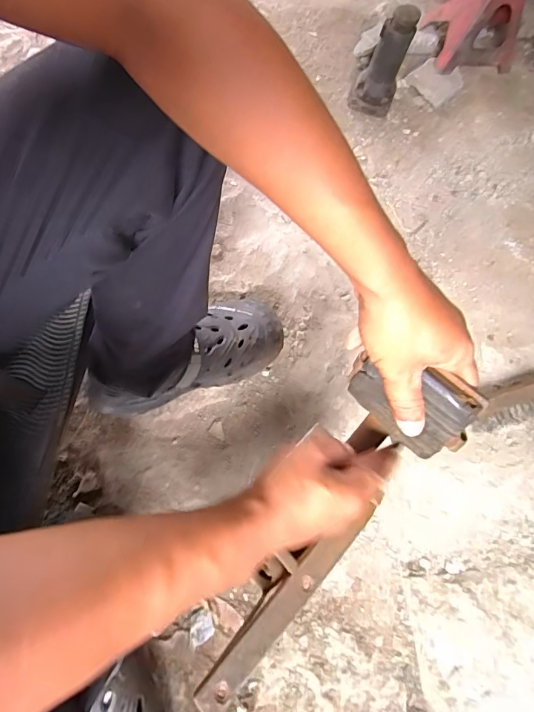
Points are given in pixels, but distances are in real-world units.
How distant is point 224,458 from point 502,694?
39.6 centimetres

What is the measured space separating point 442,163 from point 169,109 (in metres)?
0.752

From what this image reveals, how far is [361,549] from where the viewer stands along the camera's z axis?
633 mm

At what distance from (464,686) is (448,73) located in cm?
100.2

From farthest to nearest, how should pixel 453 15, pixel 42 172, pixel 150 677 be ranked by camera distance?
1. pixel 453 15
2. pixel 150 677
3. pixel 42 172

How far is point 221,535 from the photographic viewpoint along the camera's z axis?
1.038ft

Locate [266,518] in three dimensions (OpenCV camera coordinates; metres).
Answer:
(-0.003, 0.104, 0.337)

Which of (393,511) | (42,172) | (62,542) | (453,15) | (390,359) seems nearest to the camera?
(42,172)

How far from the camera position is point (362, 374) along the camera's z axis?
373mm

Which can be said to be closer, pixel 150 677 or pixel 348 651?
pixel 150 677

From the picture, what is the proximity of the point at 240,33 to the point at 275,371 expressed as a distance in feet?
1.701

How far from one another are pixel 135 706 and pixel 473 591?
40.0 centimetres

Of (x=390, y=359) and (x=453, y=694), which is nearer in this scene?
(x=390, y=359)

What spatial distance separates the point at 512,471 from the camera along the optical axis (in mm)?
672

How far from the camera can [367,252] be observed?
0.264 meters

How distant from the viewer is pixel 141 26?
0.553 ft

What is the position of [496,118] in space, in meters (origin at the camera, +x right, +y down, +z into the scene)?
(0.470, -0.498, 0.825)

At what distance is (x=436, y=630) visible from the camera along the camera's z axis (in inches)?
23.86

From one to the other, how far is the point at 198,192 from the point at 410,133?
2.373ft

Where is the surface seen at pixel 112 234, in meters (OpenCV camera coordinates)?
(-0.108, -0.088, 0.280)

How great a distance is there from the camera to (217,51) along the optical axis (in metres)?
0.183

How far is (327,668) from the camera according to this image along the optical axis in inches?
23.34

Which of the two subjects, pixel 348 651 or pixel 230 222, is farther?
pixel 230 222
